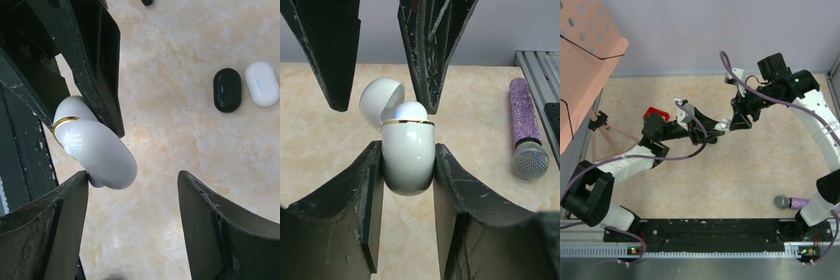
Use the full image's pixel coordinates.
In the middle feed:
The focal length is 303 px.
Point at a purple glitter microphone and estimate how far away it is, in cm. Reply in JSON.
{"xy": [528, 127], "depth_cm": 49.1}
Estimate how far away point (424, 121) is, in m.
0.12
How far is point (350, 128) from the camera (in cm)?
56.1
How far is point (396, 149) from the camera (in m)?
0.12
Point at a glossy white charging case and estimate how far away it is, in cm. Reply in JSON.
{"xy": [408, 161], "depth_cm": 11.6}
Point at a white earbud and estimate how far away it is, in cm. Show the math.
Position in the image: (411, 111)
Opposite edges: (395, 110), (426, 111)
Span in the image = √((426 − 395)² + (111 − 110)²) = 31 px
Physical span ≈ 1.2 cm
Depth = focal length × physical span ÷ span in the image = 303 × 1.2 ÷ 31 = 11.7 cm
